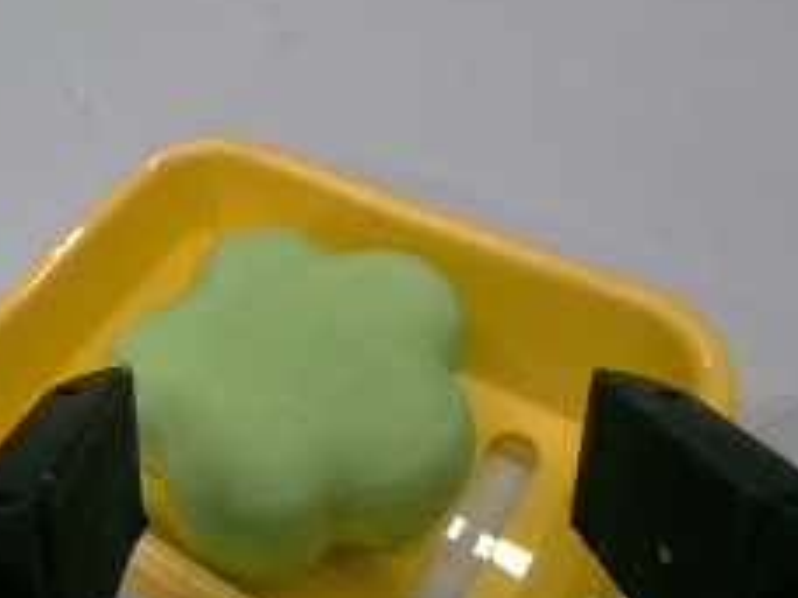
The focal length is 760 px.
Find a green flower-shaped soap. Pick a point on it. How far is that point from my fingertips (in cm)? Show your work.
Where the fingertips would meet: pixel (352, 439), depth ≈ 11.2 cm
Green flower-shaped soap: pixel (306, 396), depth ≈ 11.8 cm
Ahead = object depth - fingertip depth = 11.8 - 11.2 = 0.6 cm
Right of the fingertips ≈ -0.7 cm
Down from the fingertips ≈ -0.6 cm
Straight-line distance = sqrt(ahead^2 + right^2 + down^2) = sqrt(0.6^2 + (-0.7)^2 + (-0.6)^2) = 1.1 cm
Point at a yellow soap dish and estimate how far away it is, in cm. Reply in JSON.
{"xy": [617, 309], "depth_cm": 13.6}
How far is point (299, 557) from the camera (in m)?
0.120
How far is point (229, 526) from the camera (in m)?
0.115
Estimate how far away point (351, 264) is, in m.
0.134
